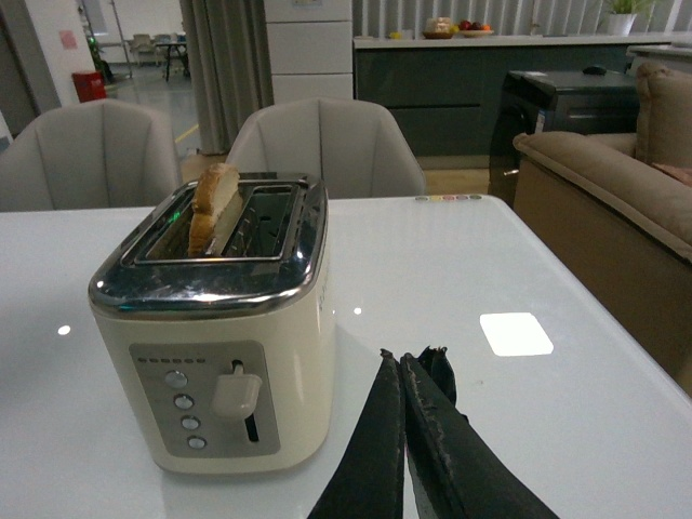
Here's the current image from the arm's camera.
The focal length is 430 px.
The toaster located at column 217, row 323 appears at a camera distance of 25.3 centimetres.
As the crow flies, the toaster located at column 217, row 323 to the beige sofa located at column 604, row 184 is 130.1 centimetres.
The z-distance from the camera to the beige sofa located at column 604, row 184 is 122.9 centimetres.
